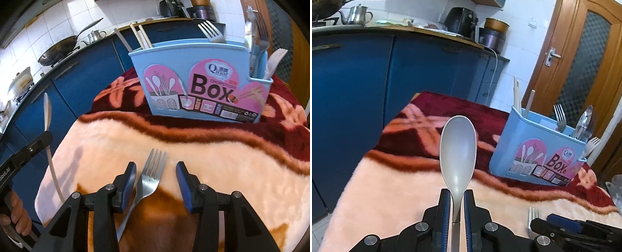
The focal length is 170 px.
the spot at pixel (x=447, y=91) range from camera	0.986 meters
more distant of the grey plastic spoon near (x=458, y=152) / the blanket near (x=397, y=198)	the blanket
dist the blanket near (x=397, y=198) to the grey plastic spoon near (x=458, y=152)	0.110 meters
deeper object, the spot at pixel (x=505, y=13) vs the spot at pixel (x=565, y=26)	the spot at pixel (x=505, y=13)
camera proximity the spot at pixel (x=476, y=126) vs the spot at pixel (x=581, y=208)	the spot at pixel (x=581, y=208)
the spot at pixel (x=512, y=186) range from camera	0.250 meters
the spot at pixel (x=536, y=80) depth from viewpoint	1.365 meters
